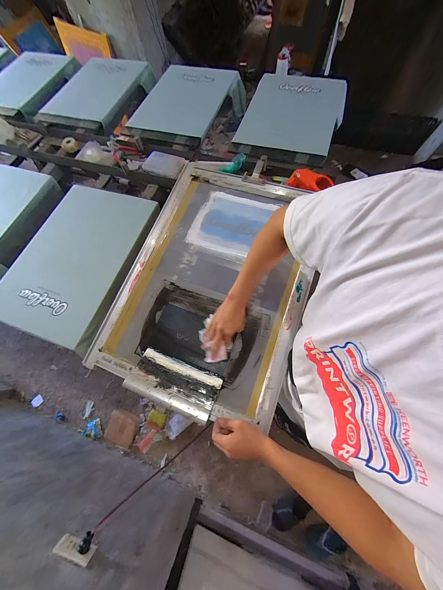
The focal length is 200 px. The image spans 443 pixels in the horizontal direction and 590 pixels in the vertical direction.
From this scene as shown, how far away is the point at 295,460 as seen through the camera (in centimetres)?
39.9

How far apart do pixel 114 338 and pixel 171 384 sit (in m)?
0.225

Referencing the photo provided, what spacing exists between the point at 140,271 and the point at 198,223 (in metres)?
0.255

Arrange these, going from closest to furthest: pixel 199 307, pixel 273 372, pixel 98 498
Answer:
pixel 273 372 < pixel 199 307 < pixel 98 498

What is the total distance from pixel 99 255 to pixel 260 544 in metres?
1.571

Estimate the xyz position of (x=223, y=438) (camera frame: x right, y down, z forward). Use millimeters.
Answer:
(4, 318, 443)

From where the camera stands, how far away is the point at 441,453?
0.177 m

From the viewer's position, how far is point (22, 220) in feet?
2.886

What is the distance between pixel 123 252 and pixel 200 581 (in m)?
1.334

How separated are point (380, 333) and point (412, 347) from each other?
0.109ft

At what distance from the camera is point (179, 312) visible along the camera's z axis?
61.1 centimetres

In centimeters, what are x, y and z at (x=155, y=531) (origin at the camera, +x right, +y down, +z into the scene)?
(-27.9, 100.1, 84.4)

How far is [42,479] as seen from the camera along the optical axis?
89.9 centimetres

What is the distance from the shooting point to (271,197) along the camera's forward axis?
26.51 inches

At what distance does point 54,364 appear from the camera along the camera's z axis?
1.500 m

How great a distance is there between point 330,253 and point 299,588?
1505 millimetres

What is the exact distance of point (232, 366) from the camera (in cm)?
55.4

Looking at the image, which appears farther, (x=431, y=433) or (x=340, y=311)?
(x=340, y=311)

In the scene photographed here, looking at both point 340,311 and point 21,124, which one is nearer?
point 340,311

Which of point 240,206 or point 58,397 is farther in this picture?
point 58,397

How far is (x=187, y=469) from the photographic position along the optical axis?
3.906 ft

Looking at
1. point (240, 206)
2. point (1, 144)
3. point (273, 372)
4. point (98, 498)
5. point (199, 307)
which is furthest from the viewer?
point (1, 144)

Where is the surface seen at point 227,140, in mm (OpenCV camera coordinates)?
(40, -1018, 1314)
